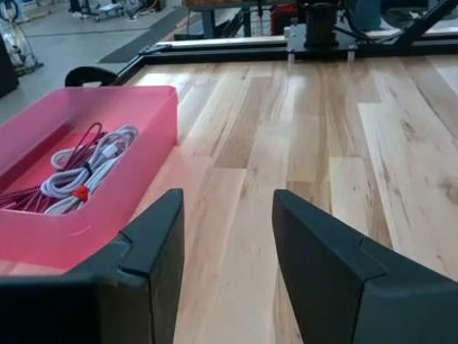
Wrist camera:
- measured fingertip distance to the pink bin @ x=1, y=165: 39.7 cm
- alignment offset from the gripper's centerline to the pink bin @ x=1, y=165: 24.8 cm left, 11.1 cm down
